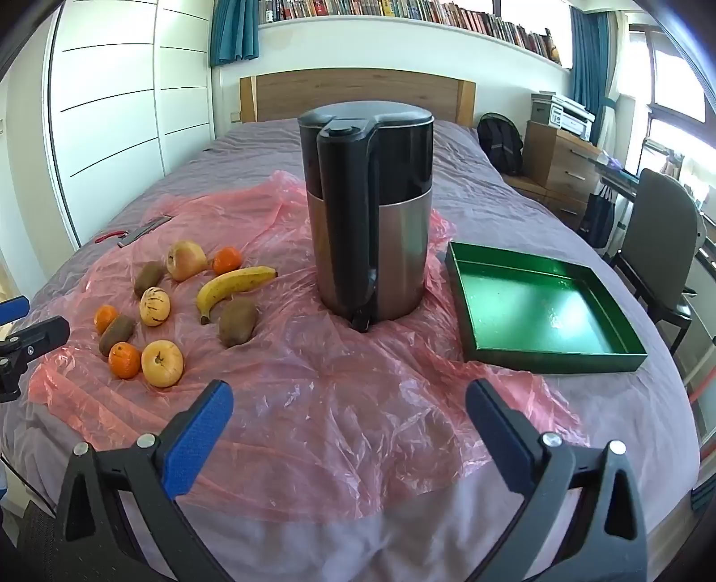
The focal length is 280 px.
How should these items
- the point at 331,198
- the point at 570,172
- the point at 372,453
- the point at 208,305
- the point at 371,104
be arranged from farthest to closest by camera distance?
the point at 570,172
the point at 208,305
the point at 371,104
the point at 372,453
the point at 331,198

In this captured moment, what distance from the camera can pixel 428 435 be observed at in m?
0.199

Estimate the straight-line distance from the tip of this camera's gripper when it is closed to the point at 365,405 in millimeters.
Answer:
111

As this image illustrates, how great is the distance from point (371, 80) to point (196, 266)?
1.676 metres

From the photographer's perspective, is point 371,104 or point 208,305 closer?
point 371,104

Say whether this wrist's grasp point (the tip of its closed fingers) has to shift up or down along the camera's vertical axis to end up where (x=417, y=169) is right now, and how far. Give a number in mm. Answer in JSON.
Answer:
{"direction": "up", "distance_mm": 153}

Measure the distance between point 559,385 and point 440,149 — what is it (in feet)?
4.155

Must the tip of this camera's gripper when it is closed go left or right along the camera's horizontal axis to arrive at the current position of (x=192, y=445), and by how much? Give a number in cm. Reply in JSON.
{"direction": "left", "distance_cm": 5.4}

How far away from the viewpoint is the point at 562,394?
0.702 feet

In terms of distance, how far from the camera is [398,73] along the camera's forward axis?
4.179ft

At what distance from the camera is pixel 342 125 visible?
154mm

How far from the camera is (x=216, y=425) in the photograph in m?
0.091

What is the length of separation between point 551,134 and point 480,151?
590 mm

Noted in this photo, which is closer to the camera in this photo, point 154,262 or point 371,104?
point 371,104

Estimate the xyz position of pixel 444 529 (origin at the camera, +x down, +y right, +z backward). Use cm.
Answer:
(17.1, 7.1, -14.4)

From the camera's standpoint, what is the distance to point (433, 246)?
0.438 m

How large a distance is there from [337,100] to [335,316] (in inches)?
67.27

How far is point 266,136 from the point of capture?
124.1 centimetres

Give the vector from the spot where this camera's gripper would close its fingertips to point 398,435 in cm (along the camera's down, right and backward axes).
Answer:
(7.3, 3.9, -7.3)

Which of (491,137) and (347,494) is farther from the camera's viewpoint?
(491,137)

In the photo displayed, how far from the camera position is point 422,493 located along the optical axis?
16.8cm

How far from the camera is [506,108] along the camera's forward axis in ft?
4.356

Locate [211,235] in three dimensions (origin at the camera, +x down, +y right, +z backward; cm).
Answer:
(-12.3, -26.2, -46.6)

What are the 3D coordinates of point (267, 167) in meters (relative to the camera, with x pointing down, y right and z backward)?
(-0.458, -0.282, -0.838)

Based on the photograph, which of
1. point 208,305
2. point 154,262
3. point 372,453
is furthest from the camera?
point 154,262

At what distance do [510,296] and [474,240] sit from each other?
15.3 cm

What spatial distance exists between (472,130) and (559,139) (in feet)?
1.932
